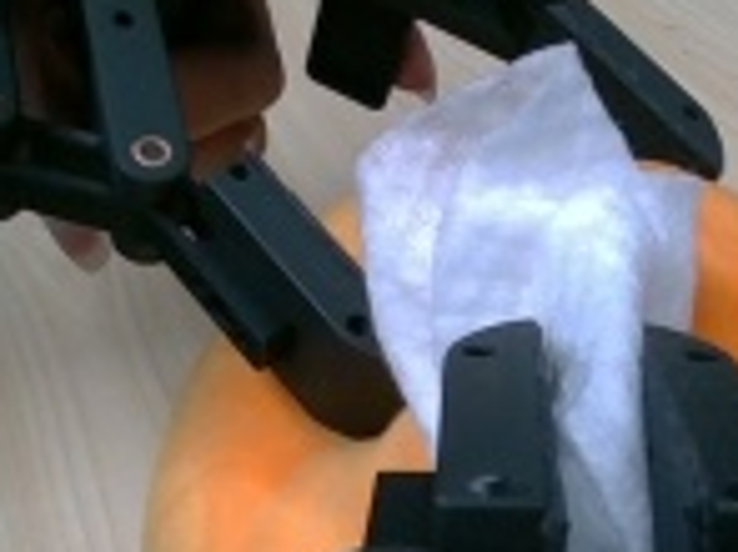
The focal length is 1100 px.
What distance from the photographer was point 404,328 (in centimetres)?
11.1

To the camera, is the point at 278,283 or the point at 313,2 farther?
the point at 313,2

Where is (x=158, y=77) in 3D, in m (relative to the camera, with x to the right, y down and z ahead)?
(-0.028, -0.027, 0.154)

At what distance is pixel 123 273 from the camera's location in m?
0.33

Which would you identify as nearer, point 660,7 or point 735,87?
point 735,87

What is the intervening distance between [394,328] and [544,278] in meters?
0.02

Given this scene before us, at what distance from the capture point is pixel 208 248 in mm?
149

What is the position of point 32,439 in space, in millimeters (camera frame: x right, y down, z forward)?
(-85, 42, 286)

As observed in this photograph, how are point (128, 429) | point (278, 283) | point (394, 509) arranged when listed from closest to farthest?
1. point (394, 509)
2. point (278, 283)
3. point (128, 429)

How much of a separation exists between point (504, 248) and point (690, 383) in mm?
31

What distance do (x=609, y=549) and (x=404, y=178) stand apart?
57 mm

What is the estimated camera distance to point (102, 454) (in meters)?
0.28

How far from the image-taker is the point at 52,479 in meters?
0.27

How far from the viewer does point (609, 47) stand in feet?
0.59

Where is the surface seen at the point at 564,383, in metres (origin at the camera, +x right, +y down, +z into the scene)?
(0.018, 0.010, 0.099)

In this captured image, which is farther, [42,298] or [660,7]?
[660,7]

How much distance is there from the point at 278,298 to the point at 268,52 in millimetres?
94

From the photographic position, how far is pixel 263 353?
13.5 centimetres

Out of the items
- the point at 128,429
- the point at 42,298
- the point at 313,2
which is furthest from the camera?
the point at 313,2

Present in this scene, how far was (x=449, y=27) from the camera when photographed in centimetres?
19.8

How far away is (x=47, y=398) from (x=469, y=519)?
243mm

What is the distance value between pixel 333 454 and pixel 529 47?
0.305 ft

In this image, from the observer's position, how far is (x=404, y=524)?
0.274 feet
